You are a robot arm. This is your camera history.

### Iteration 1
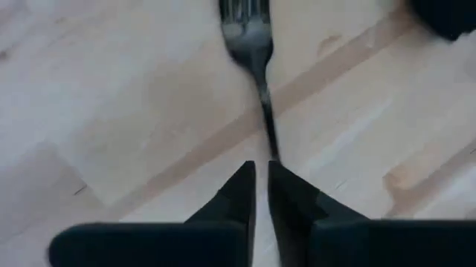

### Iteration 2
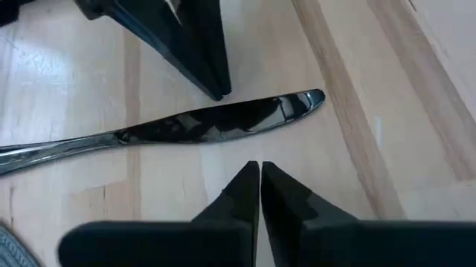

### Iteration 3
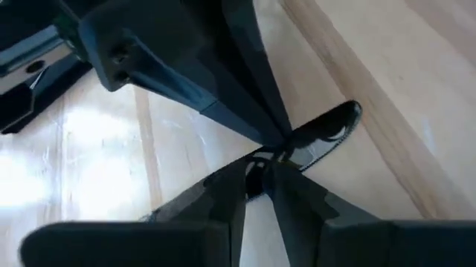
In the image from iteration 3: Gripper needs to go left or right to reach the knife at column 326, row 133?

right

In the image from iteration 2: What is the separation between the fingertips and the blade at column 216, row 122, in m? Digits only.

0.042

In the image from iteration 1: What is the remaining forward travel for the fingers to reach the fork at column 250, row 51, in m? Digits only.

0.037

